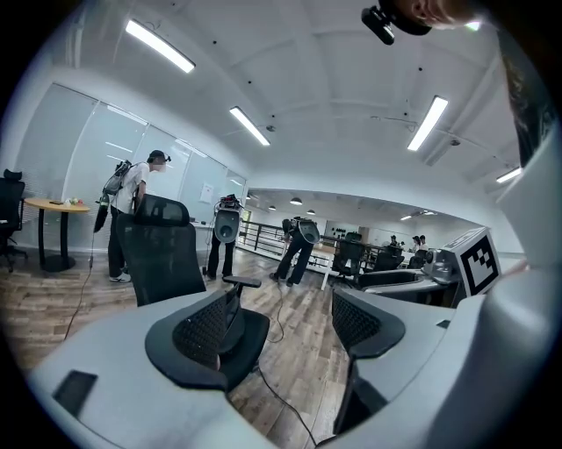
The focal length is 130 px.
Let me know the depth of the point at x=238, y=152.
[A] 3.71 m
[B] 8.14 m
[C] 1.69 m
[A] 3.71 m
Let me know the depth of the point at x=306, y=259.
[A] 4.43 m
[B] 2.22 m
[B] 2.22 m
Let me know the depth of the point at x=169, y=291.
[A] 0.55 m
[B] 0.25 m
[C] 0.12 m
[A] 0.55 m
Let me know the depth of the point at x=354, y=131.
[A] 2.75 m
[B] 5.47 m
[A] 2.75 m
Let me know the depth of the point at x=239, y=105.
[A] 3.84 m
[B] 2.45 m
[B] 2.45 m
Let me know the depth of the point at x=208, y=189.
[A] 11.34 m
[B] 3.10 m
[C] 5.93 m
[B] 3.10 m
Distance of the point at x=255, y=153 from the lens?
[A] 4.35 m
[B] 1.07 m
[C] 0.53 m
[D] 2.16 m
[A] 4.35 m
